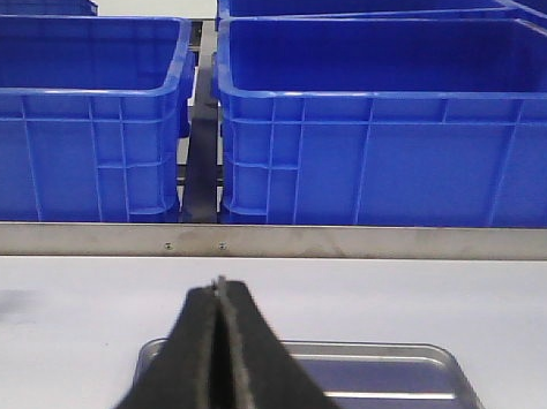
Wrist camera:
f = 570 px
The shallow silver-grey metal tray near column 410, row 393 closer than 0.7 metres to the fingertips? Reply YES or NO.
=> YES
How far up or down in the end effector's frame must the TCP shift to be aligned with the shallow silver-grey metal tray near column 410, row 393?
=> down: 0.211 metres
